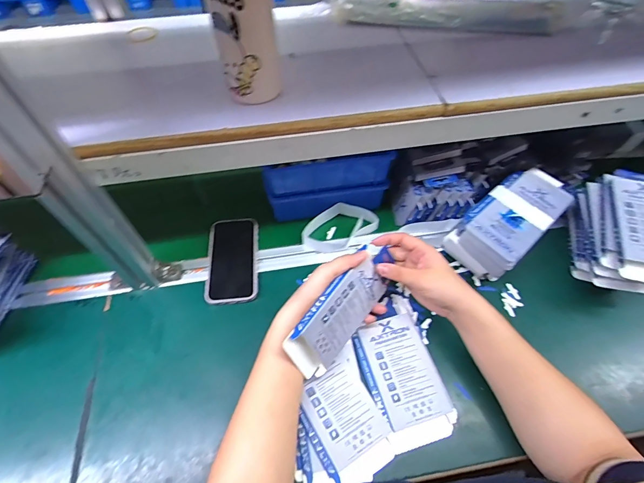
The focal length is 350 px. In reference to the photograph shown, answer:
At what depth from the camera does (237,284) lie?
1.695ft

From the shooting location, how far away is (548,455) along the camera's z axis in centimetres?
36.7

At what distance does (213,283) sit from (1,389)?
29.0 cm

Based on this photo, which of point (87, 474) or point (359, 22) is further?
point (359, 22)

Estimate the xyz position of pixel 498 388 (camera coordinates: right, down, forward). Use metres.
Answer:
(0.208, 0.174, 0.407)

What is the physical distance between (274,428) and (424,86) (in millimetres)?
493

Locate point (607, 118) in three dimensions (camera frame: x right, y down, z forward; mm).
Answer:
(375, -162, 453)

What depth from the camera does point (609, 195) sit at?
0.499m

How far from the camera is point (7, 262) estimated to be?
0.503 meters

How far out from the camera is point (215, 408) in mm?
433

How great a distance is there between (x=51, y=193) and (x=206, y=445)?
32.9 cm

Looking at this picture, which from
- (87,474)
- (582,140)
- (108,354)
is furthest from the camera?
(582,140)

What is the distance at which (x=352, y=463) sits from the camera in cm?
39.0

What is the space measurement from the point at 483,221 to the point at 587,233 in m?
0.162

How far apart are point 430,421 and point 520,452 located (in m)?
0.102

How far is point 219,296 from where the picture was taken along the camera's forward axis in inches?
19.89

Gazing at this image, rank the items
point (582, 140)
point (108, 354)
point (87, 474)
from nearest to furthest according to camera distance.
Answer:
point (87, 474), point (108, 354), point (582, 140)

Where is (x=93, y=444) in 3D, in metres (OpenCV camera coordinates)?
(-0.272, 0.241, 0.410)

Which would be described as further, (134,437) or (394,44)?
(394,44)

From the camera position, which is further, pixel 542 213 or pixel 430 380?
pixel 542 213

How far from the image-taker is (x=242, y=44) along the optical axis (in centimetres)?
34.3

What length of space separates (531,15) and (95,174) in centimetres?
62.6

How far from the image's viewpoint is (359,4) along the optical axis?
51.5 cm
